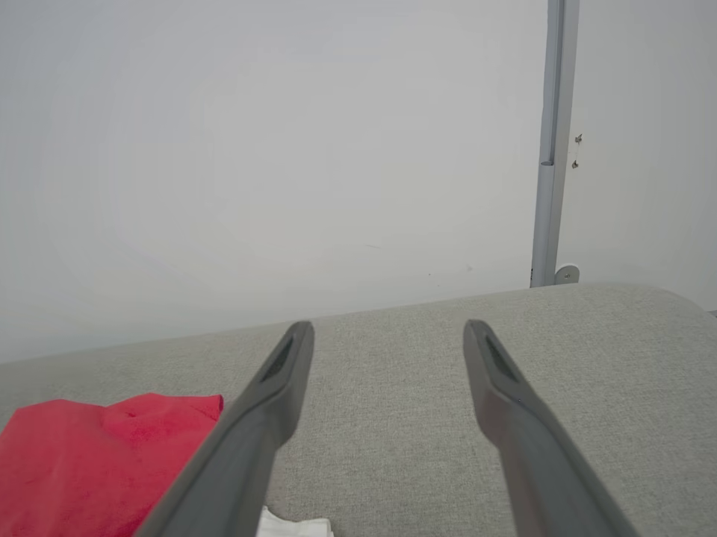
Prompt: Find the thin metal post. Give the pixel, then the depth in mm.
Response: column 548, row 149, 540 mm

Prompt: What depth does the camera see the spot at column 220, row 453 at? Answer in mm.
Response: Close to 67 mm.

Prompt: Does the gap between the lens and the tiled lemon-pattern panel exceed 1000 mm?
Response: This image doesn't seem to have a tiled lemon-pattern panel in it.

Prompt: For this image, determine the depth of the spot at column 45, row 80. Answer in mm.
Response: About 452 mm.

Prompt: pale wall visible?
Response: yes

